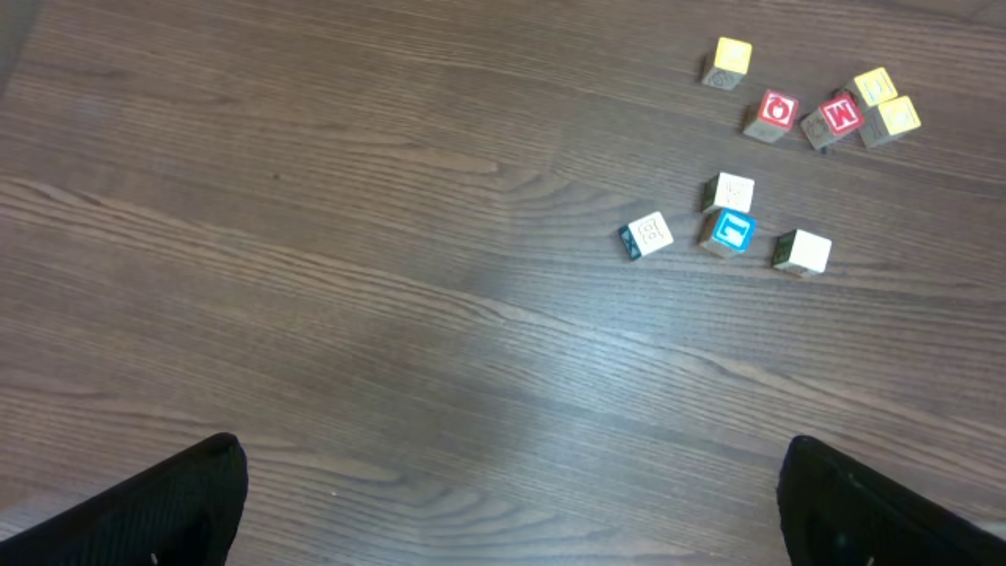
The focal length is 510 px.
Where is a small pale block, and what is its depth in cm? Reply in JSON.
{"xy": [645, 235], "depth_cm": 42.8}
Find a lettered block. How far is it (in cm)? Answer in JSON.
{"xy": [728, 62], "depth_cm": 45.0}
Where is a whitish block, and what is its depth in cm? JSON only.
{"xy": [728, 187], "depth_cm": 43.4}
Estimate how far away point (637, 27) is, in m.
0.488
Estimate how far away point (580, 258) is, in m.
0.456
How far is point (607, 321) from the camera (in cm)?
44.8
